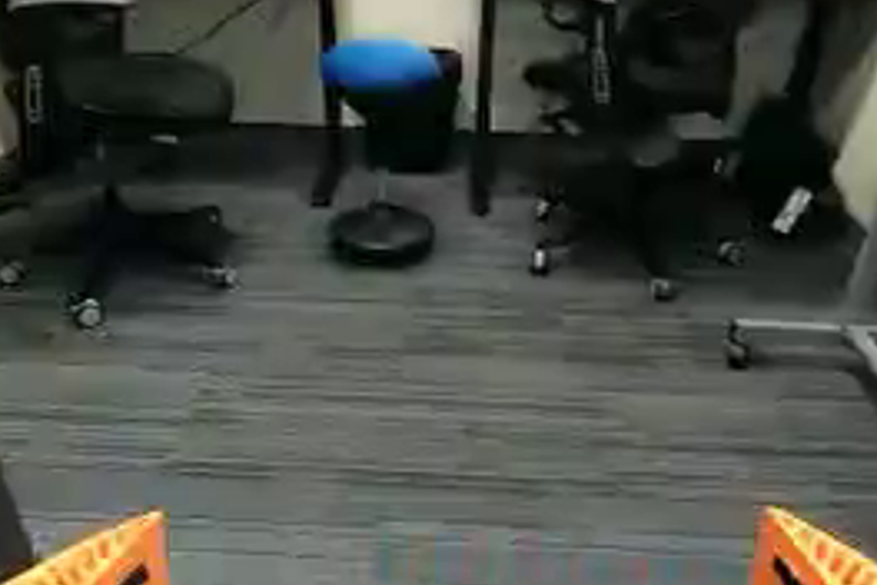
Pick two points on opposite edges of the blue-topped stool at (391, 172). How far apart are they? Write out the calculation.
Real span ≈ 60.3 cm
Edges: (391, 41), (391, 264)
Apparent span = 264 − 41 = 223 px
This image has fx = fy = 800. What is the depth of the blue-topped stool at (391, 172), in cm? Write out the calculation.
Depth = focal length × real span / apparent span = 800 × 60.3 / 223 = 216.3 cm
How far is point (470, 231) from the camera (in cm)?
258.2
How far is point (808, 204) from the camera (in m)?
2.536
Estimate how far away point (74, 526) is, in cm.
147.1
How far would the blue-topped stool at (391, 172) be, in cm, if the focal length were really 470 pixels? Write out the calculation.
Depth = focal length × real span / apparent span = 470 × 60.3 / 223 = 127.1 cm
